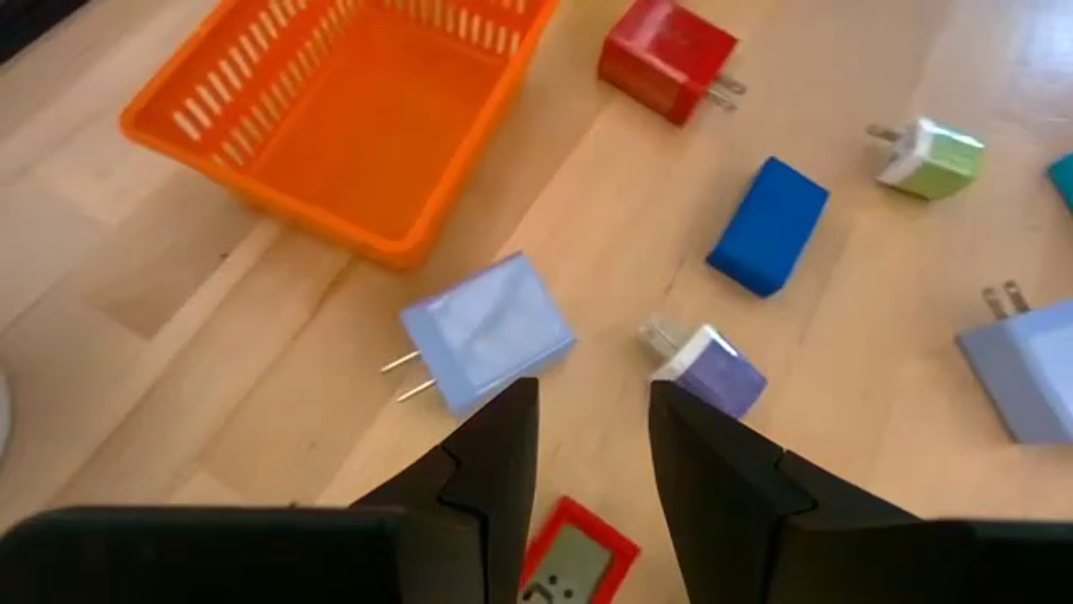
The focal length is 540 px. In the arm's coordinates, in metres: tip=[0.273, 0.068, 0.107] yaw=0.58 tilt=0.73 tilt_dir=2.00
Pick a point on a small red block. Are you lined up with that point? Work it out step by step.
Small red block: pixel (666, 59)
Spot straight below the gripper: (528, 462)
Gap right in the picture ~ 0.062 m
Gap up in the picture ~ 0.185 m
Picture right, in the arm's axes = (cos(yaw), sin(yaw)) = (cos(0.58), sin(0.58)) = (0.836, 0.548)
Picture up, in the arm's axes = (-sin(yaw), cos(yaw)) = (-0.548, 0.836)
Move = gap right * picture right + gap up * picture up = 0.062 * (0.836, 0.548) + 0.185 * (-0.548, 0.836) = (-0.050, 0.189) m
Target = tip + move = (0.273, 0.068) + (-0.050, 0.189) = (0.223, 0.257) m
Length of the move = sqrt((-0.050)**2 + 0.189**2) = 0.196 m
Lined up (within 0.02 m)? 0.196 >= 0.02, so no
